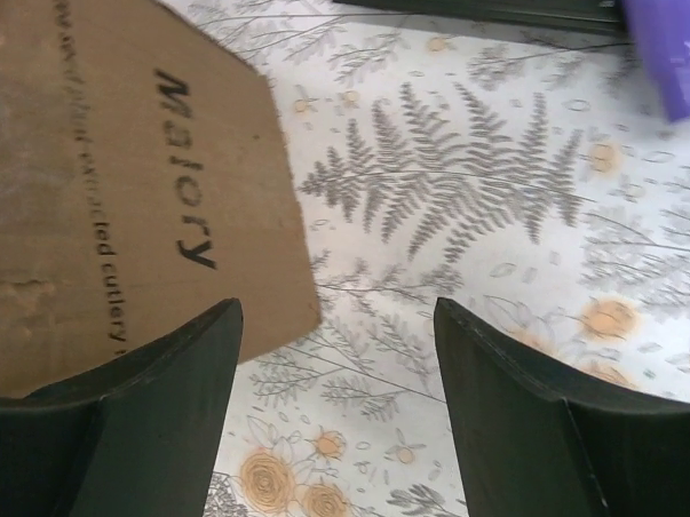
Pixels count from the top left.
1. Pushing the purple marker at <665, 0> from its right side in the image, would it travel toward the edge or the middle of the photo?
The middle
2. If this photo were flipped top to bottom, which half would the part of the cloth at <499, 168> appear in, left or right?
Right
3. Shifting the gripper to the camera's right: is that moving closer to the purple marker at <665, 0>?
Yes
